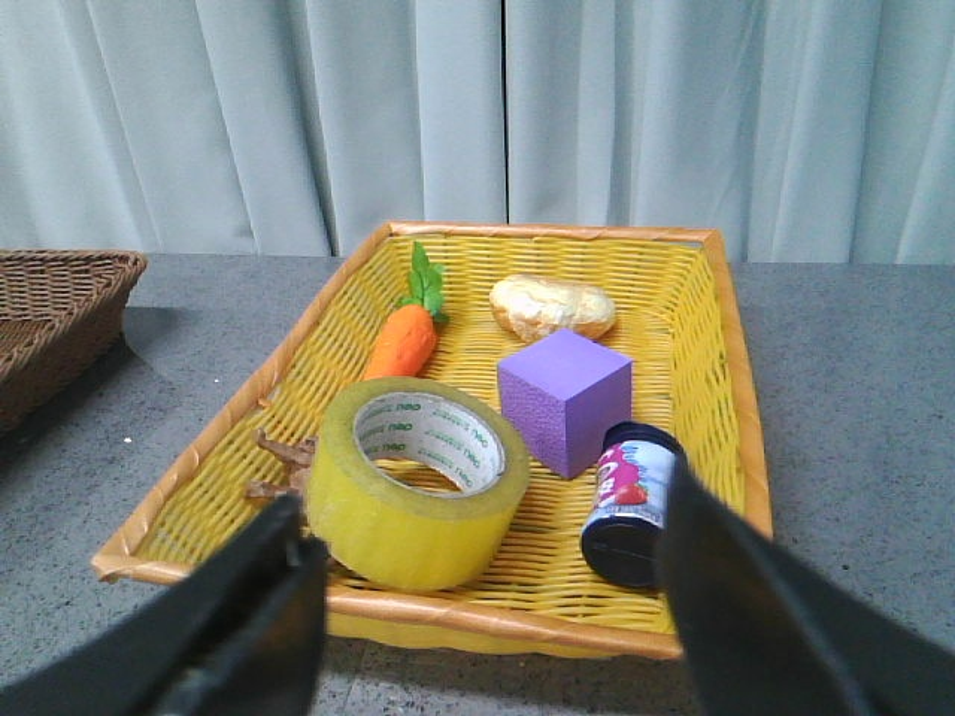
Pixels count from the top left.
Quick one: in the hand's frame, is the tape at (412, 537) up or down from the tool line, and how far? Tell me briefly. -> Move the gripper 5.2 in down.
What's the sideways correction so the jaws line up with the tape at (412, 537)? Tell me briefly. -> Something like 1.3 in left.
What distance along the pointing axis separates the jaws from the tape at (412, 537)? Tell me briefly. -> Roughly 7.3 in ahead of the tips.
